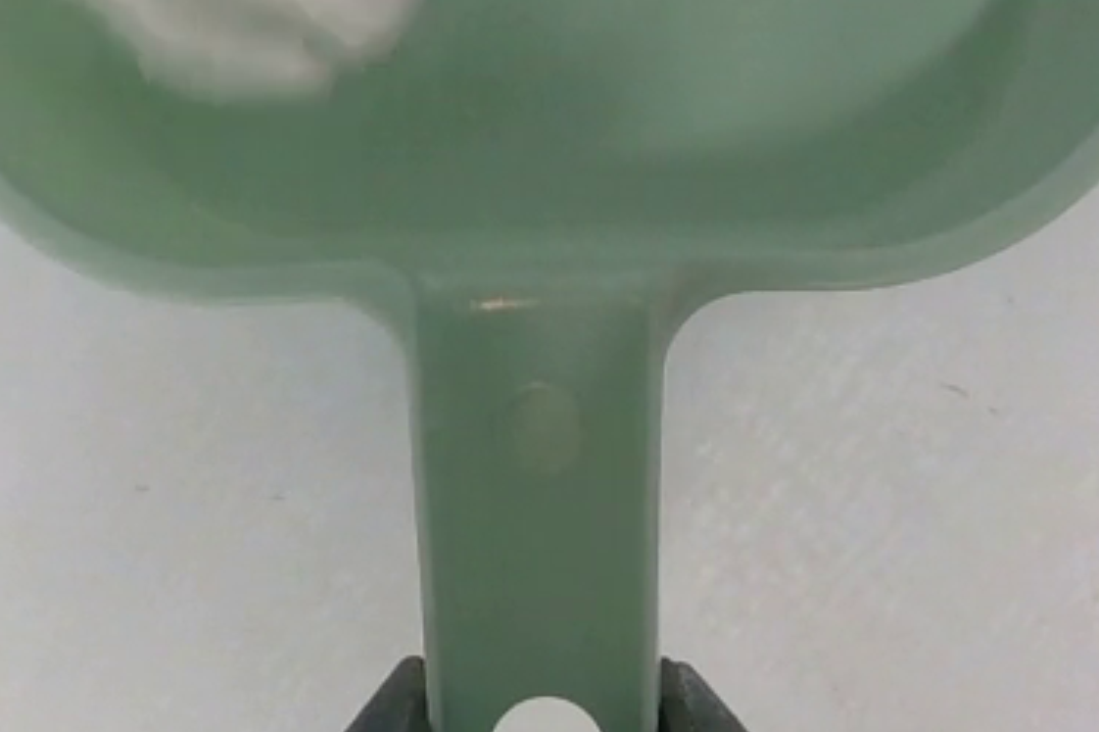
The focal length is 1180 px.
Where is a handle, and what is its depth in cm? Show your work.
Pixel: (533, 389)
Opposite edges: (430, 671), (656, 671)
Size in the image = 656 - 430 = 226 px
Physical size ~ 2.5 cm
Depth = focal length * physical size / size in the image = 1180 * 2.5 / 226 = 13.1 cm
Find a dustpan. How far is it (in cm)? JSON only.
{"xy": [703, 72], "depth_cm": 17.6}
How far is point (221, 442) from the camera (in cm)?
21.5
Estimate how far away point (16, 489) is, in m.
0.216
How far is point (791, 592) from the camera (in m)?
0.226
